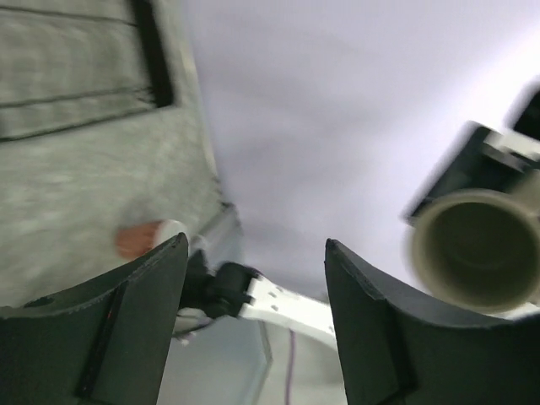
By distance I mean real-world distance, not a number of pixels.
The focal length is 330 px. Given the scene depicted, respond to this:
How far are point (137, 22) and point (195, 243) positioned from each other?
0.40m

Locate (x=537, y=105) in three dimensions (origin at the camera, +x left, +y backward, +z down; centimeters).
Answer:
(-21.4, -26.1, -8.0)

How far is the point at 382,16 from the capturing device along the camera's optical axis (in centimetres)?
59.5

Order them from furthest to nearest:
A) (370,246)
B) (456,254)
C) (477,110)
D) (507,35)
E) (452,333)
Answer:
1. (370,246)
2. (477,110)
3. (507,35)
4. (456,254)
5. (452,333)

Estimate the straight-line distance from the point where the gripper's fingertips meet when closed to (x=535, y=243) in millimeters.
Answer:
161

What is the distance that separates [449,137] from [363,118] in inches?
6.72

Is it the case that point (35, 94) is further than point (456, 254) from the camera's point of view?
Yes

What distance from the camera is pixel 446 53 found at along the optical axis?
1.939 feet

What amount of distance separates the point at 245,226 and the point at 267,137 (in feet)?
0.82

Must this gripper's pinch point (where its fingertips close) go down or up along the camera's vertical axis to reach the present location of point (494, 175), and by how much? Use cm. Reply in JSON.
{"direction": "up", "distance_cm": 4.2}

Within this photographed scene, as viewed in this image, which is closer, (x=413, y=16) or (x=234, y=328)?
(x=413, y=16)

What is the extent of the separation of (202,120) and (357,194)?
0.38 m

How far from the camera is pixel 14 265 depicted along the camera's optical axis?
0.35 metres

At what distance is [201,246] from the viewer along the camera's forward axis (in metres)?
0.70

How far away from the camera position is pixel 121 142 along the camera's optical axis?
0.50 metres

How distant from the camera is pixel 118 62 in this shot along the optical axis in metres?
0.49

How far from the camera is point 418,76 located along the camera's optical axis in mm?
619

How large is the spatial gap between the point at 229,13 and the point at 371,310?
0.72 m

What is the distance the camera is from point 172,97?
51.8 centimetres

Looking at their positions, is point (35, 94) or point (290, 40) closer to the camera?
point (35, 94)

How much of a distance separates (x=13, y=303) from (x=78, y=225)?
0.365ft

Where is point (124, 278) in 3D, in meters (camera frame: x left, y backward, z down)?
(0.041, -0.093, 0.021)

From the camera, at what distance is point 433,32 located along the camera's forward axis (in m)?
0.58

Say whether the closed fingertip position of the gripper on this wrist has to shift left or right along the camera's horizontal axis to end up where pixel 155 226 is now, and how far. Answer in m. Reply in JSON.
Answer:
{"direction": "left", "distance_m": 0.147}

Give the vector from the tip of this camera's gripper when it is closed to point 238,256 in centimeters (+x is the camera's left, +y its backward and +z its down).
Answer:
(7.4, -71.6, 11.7)

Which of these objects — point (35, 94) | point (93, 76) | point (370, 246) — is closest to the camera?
point (35, 94)

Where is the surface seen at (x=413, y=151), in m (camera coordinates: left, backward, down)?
(-0.299, -0.678, -0.110)
